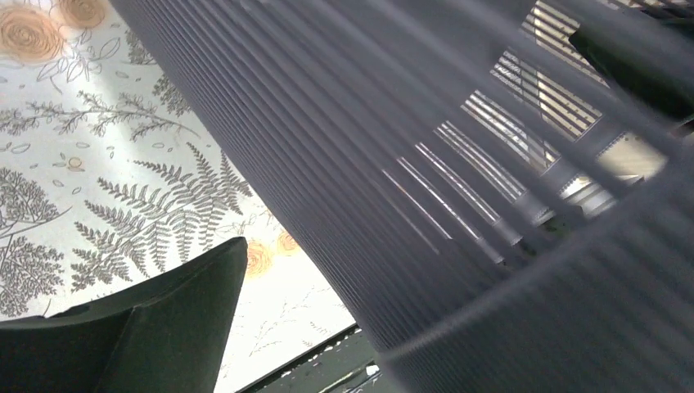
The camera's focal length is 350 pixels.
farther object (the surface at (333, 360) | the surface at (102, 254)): the surface at (333, 360)
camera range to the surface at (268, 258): 13.4 inches
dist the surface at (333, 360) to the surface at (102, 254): 9.6 inches
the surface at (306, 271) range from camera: 14.1 inches
